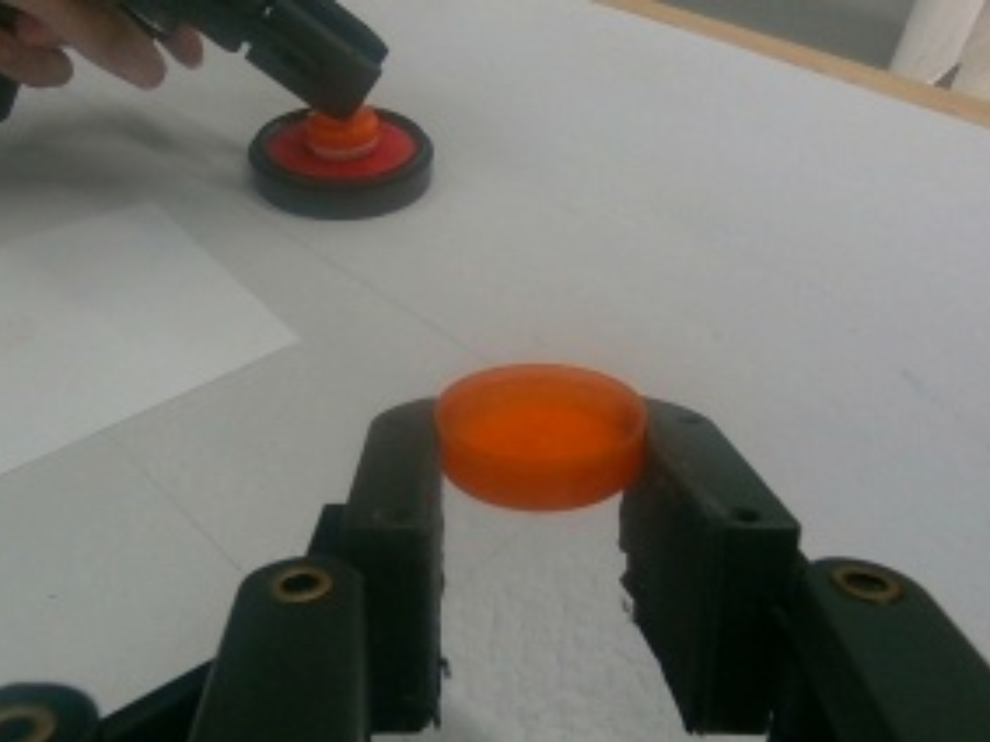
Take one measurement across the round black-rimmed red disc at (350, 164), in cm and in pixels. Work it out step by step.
Actual size ≈ 6.5 cm
Edge pixels: (250, 164), (428, 164)
Apparent size = 428 − 250 = 178 px
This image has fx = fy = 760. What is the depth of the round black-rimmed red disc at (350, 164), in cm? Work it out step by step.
Distance = focal length × actual size / apparent size = 760 × 6.5 / 178 = 27.8 cm
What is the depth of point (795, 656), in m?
0.070
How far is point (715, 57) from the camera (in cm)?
40.2
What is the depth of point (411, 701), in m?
0.075
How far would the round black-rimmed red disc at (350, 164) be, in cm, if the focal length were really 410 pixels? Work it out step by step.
Distance = focal length × actual size / apparent size = 410 × 6.5 / 178 = 15.0 cm
